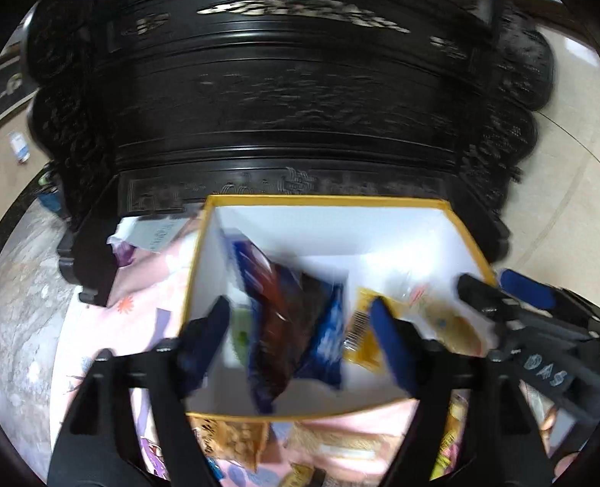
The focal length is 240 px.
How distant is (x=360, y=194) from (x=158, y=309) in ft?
1.140

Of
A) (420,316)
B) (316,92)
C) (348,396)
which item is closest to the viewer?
(348,396)

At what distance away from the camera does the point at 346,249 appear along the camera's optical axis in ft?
1.131

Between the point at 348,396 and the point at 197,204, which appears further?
the point at 197,204

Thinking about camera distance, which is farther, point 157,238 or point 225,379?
point 157,238

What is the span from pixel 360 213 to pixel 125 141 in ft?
1.223

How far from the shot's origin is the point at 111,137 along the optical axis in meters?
0.249

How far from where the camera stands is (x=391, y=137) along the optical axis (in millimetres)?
329

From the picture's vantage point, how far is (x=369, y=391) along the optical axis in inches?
8.88

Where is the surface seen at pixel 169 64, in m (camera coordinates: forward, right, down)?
(0.202, -0.171, -0.233)

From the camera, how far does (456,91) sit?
26.0 centimetres

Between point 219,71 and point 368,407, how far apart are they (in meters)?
0.378

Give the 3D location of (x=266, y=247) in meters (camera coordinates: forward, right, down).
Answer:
(0.328, -0.047, 0.006)

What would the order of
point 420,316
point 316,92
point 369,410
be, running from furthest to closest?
point 420,316 → point 316,92 → point 369,410

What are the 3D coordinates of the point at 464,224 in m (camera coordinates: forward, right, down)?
(0.364, 0.312, -0.035)

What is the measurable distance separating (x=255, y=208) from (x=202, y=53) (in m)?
0.221

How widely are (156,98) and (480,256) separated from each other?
1.559ft

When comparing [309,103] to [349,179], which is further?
[349,179]

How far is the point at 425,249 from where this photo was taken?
13.85 inches

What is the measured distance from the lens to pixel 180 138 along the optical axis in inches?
11.38

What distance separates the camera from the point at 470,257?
243 mm

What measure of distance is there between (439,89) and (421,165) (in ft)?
0.488

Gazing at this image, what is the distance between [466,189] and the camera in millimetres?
349
